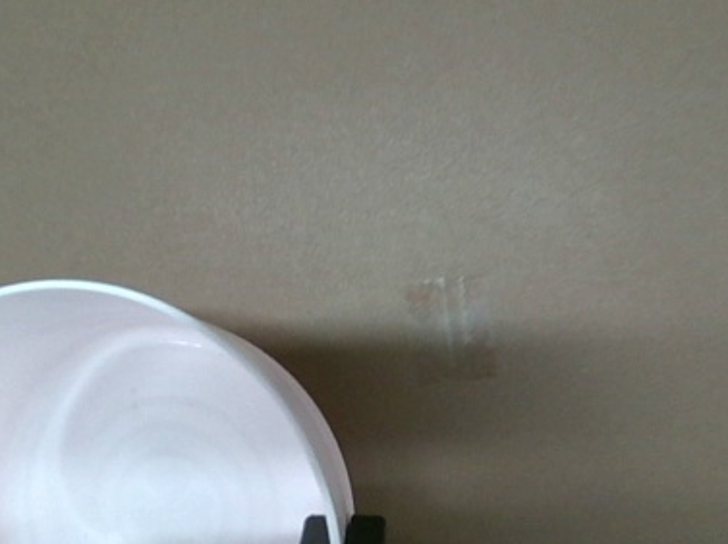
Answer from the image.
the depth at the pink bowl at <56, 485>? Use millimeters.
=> 199 mm
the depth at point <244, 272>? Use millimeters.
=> 208 mm
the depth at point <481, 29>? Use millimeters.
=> 209 mm
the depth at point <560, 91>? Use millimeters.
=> 208 mm
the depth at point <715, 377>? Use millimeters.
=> 204 mm
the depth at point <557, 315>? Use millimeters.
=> 205 mm
